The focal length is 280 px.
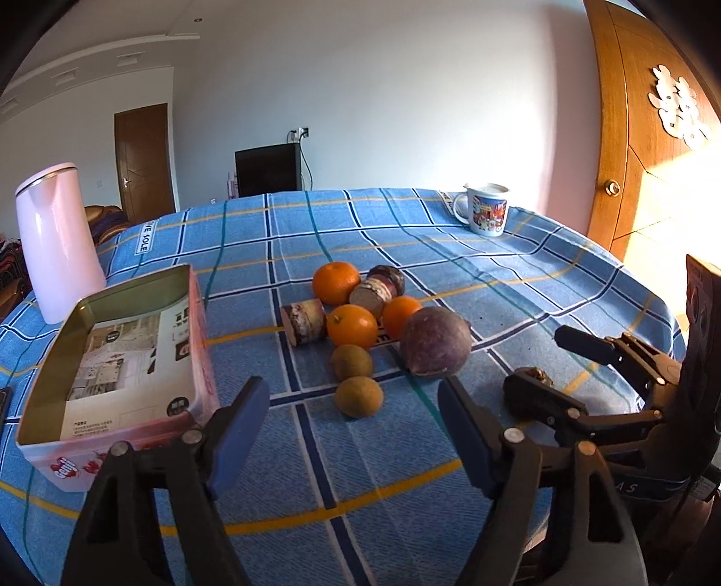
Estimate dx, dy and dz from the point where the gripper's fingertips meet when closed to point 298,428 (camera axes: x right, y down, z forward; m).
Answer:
(-0.031, 0.035, 0.018)

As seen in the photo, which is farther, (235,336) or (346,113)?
(346,113)

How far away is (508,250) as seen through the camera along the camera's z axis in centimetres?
41.9

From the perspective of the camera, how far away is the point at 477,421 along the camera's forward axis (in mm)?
78

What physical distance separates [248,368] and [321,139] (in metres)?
1.728

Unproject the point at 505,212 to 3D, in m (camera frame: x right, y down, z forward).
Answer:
(0.305, -0.190, 0.464)

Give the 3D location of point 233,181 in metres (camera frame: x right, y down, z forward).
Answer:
(-1.061, -1.129, 2.098)

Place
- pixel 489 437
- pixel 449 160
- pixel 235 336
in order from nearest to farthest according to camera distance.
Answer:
pixel 489 437
pixel 235 336
pixel 449 160

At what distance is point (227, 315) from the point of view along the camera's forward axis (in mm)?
245

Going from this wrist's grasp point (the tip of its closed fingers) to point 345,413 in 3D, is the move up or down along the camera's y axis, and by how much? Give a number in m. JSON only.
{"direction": "down", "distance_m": 0.029}

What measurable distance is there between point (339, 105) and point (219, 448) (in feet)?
5.767

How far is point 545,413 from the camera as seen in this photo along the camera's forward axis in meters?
0.107

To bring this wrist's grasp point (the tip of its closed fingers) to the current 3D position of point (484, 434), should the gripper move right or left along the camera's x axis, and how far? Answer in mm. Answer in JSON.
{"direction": "right", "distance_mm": 41}

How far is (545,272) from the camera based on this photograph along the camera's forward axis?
0.354 meters

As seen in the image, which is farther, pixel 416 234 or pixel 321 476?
pixel 416 234

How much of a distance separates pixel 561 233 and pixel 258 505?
23.02 inches

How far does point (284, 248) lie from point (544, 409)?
37.7 cm

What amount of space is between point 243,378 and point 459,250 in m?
0.357

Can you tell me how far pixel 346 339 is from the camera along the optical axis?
187mm

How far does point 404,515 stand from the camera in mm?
102

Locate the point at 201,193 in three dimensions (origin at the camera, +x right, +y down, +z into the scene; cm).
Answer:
(-189.0, -144.0, 284.8)

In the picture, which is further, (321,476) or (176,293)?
(176,293)

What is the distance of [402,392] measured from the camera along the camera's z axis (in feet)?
0.571

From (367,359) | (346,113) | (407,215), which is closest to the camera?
(367,359)

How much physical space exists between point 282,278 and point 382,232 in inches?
8.68

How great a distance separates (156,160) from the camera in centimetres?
290.6

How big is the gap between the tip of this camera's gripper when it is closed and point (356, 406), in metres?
0.028
